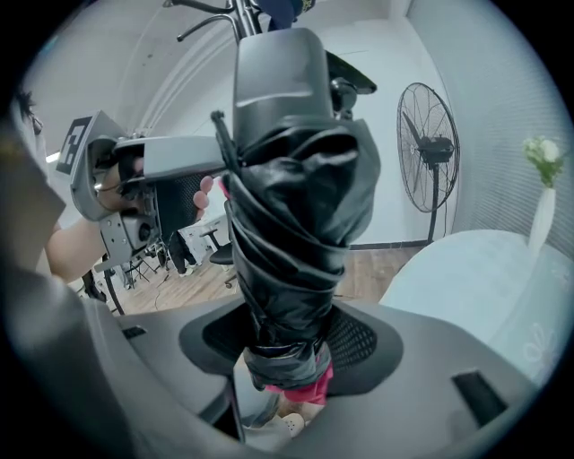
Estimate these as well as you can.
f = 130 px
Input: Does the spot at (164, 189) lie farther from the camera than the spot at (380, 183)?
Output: no
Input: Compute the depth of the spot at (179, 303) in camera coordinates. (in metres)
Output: 1.44 meters
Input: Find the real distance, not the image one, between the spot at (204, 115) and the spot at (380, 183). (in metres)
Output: 2.69 meters
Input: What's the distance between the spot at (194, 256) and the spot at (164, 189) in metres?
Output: 2.90 meters
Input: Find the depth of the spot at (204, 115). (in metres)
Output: 1.60 meters
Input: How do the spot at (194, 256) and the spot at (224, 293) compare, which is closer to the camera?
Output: the spot at (224, 293)
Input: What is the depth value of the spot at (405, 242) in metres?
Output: 1.28 meters
